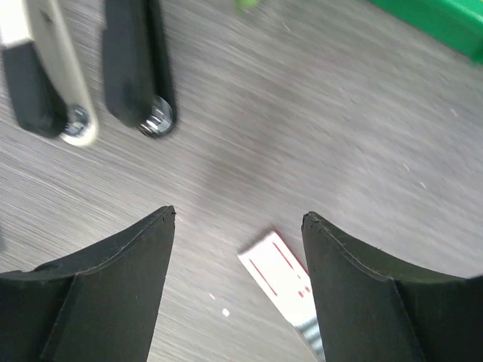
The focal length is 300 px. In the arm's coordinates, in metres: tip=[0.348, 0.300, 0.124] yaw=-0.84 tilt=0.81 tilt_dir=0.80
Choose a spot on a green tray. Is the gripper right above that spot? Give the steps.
Green tray: pixel (446, 19)
Spot straight below the gripper: (247, 193)
Offset right in the image ≈ 0.141 m
Offset up in the image ≈ 0.130 m
Image right, in the arm's axes = (cos(yaw), sin(yaw)) = (cos(-0.84), sin(-0.84)) = (0.667, -0.745)
Image up, in the arm's axes = (-sin(yaw), cos(yaw)) = (0.745, 0.667)
Move = offset right × image right + offset up × image up = 0.141 × (0.667, -0.745) + 0.130 × (0.745, 0.667) = (0.191, -0.018) m
Target = tip + move = (0.348, 0.300) + (0.191, -0.018) = (0.539, 0.282) m
Distance to move = √(0.191² + (-0.018)²) = 0.192 m
Lined up (within 0.02 m)? 0.192 ≥ 0.02, so no
